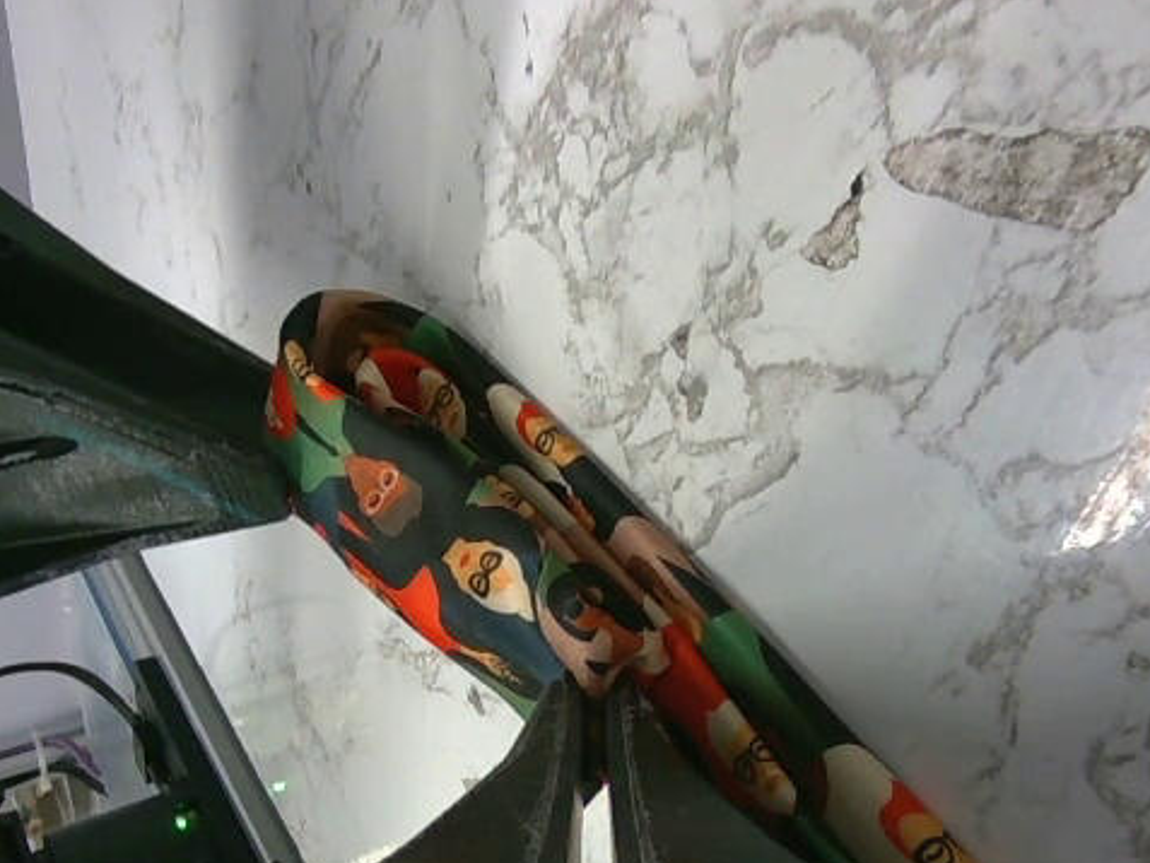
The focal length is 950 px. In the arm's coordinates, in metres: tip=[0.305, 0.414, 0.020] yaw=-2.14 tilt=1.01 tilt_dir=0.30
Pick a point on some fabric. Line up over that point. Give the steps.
Fabric: at (439, 483)
Going straight down, the gripper lands at: (643, 686)
Gap right in the picture ~ -0.025 m
Gap up in the picture ~ 0.033 m
Picture right, in the arm's axes = (cos(yaw), sin(yaw)) = (cos(-2.14), sin(-2.14)) = (-0.539, -0.842)
Picture up, in the arm's axes = (-sin(yaw), cos(yaw)) = (0.842, -0.539)
Move = gap right * picture right + gap up * picture up = -0.025 * (-0.539, -0.842) + 0.033 * (0.842, -0.539) = (0.041, 0.003) m
Goal = tip + move = (0.305, 0.414) + (0.041, 0.003) = (0.346, 0.417) m
Distance to move = sqrt(0.041**2 + 0.003**2) = 0.041 m
Lined up already (within 0.02 m)? 0.041 >= 0.02, so no
